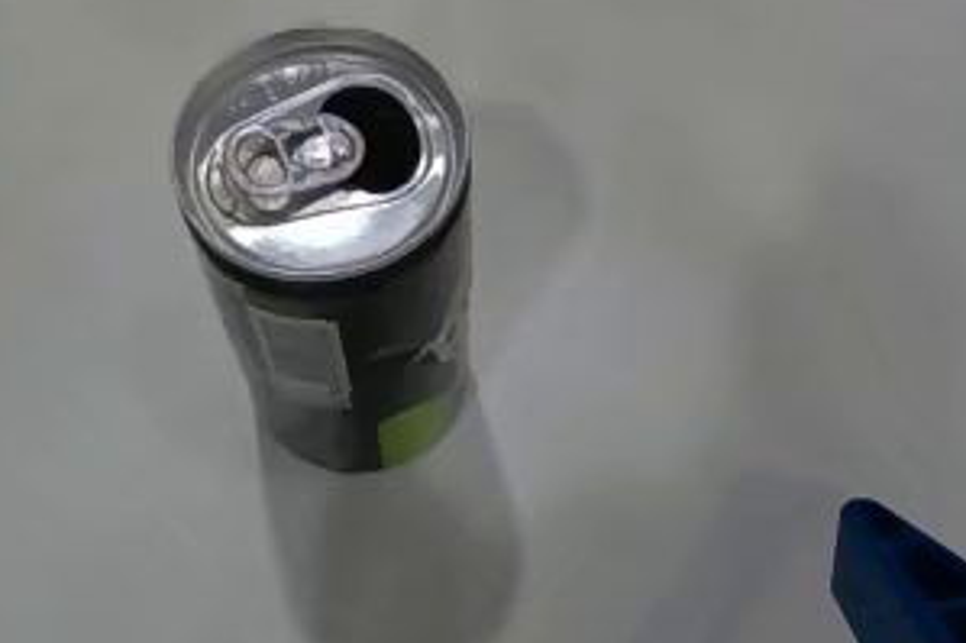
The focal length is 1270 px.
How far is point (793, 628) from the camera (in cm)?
27.5
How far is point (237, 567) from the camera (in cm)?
28.9
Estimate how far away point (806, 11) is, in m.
0.36
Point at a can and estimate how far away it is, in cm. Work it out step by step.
Location: (331, 208)
Endpoints: (198, 250), (466, 250)
Span in the image = 466 - 198 = 268 px
Real span ≈ 4.9 cm
Depth = focal length × real span / span in the image = 1270 × 4.9 / 268 = 23.2 cm
